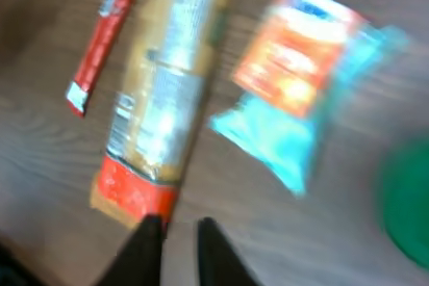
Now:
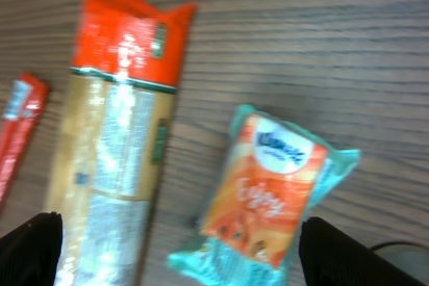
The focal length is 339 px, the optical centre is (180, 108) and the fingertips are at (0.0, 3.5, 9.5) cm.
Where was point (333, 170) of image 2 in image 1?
[369, 45]
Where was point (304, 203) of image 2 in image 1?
[331, 62]
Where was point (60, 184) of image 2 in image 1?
[135, 60]
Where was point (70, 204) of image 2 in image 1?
[141, 76]
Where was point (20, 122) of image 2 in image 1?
[110, 17]
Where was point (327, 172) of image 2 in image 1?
[360, 43]
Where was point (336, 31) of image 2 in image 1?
out of view
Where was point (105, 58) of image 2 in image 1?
out of view
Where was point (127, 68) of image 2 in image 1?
out of view
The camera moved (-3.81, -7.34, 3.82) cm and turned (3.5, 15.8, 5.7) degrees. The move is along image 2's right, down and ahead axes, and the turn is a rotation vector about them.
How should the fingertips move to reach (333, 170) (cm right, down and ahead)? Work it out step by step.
In image 1: (369, 45)
Lens distortion: small
With the camera's turn undone = (369, 45) rotated by (-3.5, -15.8, -5.7) degrees = (254, 59)
Disparity in y = 59 - 170 = -111 px
Pixels from centre = 59 - 108 = -49 px
Depth = (focal length * move down - pixels from centre * move ahead) / disparity = (339 * (-7.34) - (-49) * 3.82) / (-111) = (-2488.26 - (-187.18)) / (-111) = -2301.08 / (-111) = 20.7 cm
Right of the camera = (x - centre x) * depth / focal length = (333 - 180) * 20.7 / 339 = 9.3 cm
Down from the camera = (y - centre y) * depth / focal length = (170 - 108) * 20.7 / 339 = 3.8 cm
Offset = (right, down, depth) - fingertips = (9.3, 3.8, 20.7) - (0.0, 3.5, 9.5) = (9.3, 0.3, 11.2) cm
Would the fingertips close on that exact spot? no
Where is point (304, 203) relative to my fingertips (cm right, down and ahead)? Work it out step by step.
In image 1: (331, 62)
Lens distortion: small
With the camera's turn undone = (331, 62) rotated by (-3.5, -15.8, -5.7) degrees = (225, 77)
Disparity in y = 77 - 203 = -126 px
Pixels from centre = 77 - 108 = -31 px
Depth = (focal length * move down - pixels from centre * move ahead) / disparity = (339 * (-7.34) - (-31) * 3.82) / (-126) = (-2488.26 - (-118.42)) / (-126) = -2369.84 / (-126) = 18.8 cm
Right of the camera = (x - centre x) * depth / focal length = (304 - 180) * 18.8 / 339 = 6.9 cm
Down from the camera = (y - centre y) * depth / focal length = (203 - 108) * 18.8 / 339 = 5.3 cm
Offset = (right, down, depth) - fingertips = (6.9, 5.3, 18.8) - (0.0, 3.5, 9.5) = (6.9, 1.8, 9.3) cm
Would the fingertips close on that exact spot? no
